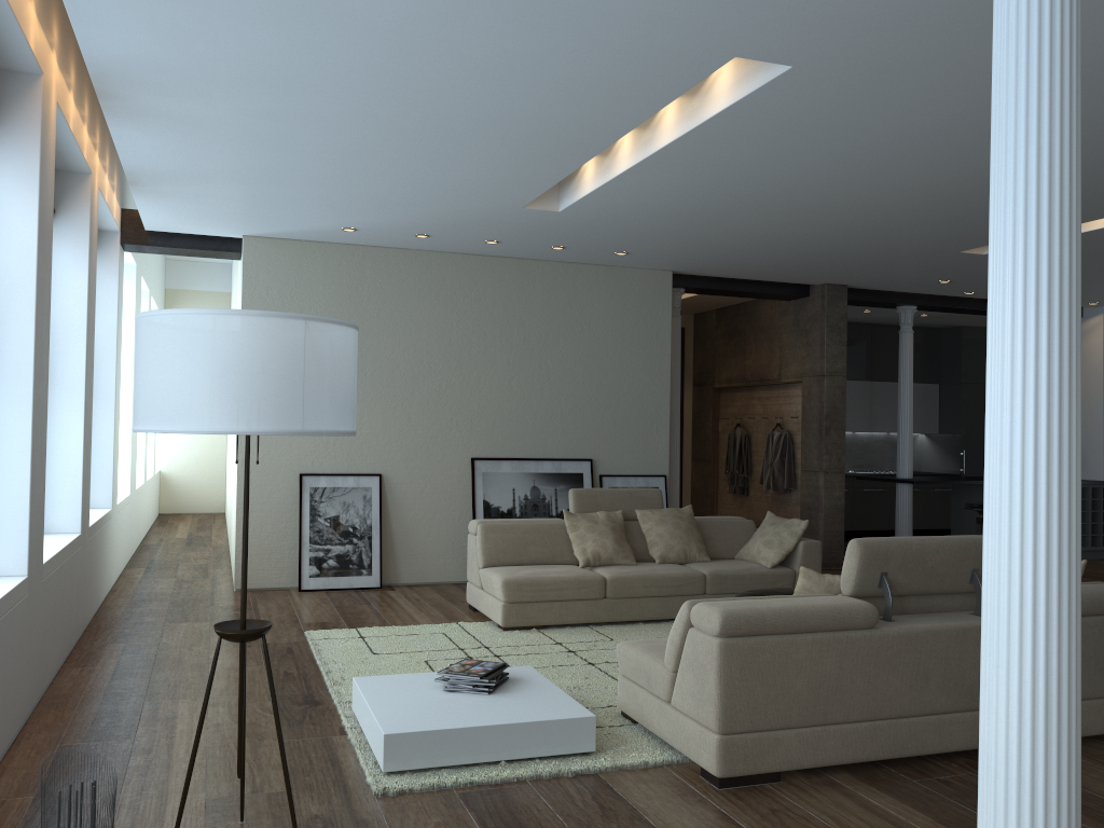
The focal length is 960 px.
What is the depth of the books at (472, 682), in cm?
451.7
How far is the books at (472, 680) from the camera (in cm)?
451.0
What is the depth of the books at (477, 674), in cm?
451.1
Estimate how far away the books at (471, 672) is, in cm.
451.7
